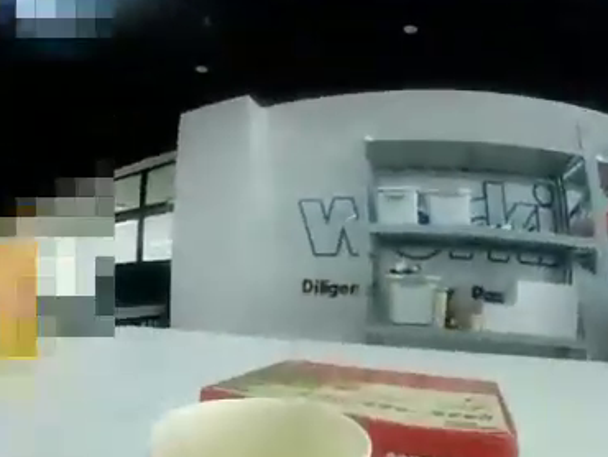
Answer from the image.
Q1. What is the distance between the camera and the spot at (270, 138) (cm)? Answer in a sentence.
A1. In this image, the depth of the spot at (270, 138) is roughly 301.4 centimetres.

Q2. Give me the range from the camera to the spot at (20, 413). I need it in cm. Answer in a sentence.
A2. The range from the camera to the spot at (20, 413) is 23.4 centimetres.

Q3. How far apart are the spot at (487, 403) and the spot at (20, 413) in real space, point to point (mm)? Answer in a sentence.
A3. The spot at (487, 403) and the spot at (20, 413) sit about 454 millimetres from each other.

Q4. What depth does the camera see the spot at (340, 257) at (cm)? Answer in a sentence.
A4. The spot at (340, 257) sits 264.9 centimetres from the camera.

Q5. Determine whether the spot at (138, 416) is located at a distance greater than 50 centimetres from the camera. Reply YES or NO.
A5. NO

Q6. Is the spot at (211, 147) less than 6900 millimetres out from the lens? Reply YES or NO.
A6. YES

